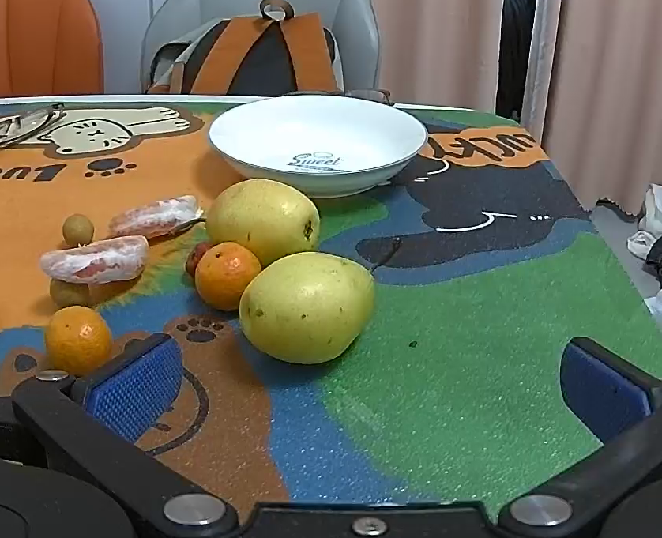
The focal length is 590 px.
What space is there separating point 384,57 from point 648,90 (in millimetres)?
906

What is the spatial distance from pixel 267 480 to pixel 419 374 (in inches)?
4.25

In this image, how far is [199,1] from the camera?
3.427 feet

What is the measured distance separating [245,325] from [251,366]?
0.099ft

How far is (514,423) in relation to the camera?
0.955 ft

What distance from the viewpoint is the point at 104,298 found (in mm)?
374

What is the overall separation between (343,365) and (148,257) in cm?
15.9

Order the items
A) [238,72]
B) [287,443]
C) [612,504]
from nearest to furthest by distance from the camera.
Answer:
[612,504] → [287,443] → [238,72]

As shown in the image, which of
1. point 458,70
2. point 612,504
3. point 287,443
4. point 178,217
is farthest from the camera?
point 458,70

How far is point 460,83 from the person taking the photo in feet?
5.695

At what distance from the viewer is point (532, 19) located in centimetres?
168.1

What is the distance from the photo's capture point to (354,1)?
99.2 centimetres

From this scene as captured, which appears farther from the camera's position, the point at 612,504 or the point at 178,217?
the point at 178,217

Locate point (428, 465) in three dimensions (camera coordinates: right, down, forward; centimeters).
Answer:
(4.5, 9.5, 27.0)

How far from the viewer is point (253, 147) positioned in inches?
22.01

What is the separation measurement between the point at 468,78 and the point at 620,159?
637mm

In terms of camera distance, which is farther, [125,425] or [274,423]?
[274,423]

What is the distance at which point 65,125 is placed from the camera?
2.136 ft

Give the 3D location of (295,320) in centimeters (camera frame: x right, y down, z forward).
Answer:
(-1.8, 2.6, 29.7)

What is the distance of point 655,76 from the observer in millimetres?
1674

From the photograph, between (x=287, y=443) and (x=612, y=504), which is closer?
(x=612, y=504)

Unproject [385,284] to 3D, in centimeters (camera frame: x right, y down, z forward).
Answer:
(3.6, 1.0, 39.8)

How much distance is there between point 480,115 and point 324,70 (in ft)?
1.120
